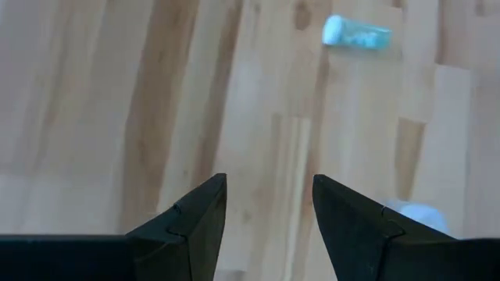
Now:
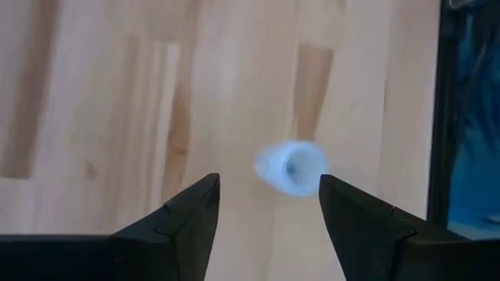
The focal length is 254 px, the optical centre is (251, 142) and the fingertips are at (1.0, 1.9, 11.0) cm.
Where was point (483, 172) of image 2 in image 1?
out of view
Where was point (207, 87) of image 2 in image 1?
[330, 153]
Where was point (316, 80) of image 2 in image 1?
[412, 147]
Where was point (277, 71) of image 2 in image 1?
[382, 140]
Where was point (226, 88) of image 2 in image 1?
[344, 154]
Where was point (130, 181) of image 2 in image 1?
[274, 226]
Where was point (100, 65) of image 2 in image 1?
[253, 137]
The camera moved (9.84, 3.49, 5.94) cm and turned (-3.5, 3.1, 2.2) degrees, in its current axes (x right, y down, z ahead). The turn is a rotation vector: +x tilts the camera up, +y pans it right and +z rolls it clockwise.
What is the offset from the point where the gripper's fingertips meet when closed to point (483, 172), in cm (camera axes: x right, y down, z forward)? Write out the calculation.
In image 1: out of view, so can't triangulate
Depth by eye ~ 23.2 cm
Right of the camera ~ 21.5 cm
Down from the camera ~ 2.7 cm
Offset = (right, down, depth) - fingertips = (21.5, 2.7, 23.2) - (1.0, 1.9, 11.0) = (20.5, 0.8, 12.2) cm
Would the fingertips close on that exact spot? no
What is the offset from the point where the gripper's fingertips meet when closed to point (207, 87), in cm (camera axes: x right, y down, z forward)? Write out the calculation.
In image 1: (330, 153)
Lens distortion: small
With the camera's turn undone = (330, 153) rotated by (3.5, -3.1, -2.2) degrees = (315, 135)
Shift in x = 315 - 207 = 108 px
Pixels from centre = 315 - 251 = 64 px
Depth = (focal length * move right - pixels from centre * move ahead) / shift = (254 * 9.84 - 64 * 5.94) / 108 = (2499.36 - 380.16) / 108 = 2119.2 / 108 = 19.6 cm
Right of the camera = (x - centre x) * depth / focal length = (207 - 251) * 19.6 / 254 = -3.4 cm
Down from the camera = (y - centre y) * depth / focal length = (87 - 142) * 19.6 / 254 = -4.2 cm
Offset = (right, down, depth) - fingertips = (-3.4, -4.2, 19.6) - (1.0, 1.9, 11.0) = (-4.4, -6.1, 8.6) cm
Would the fingertips close on that exact spot? no
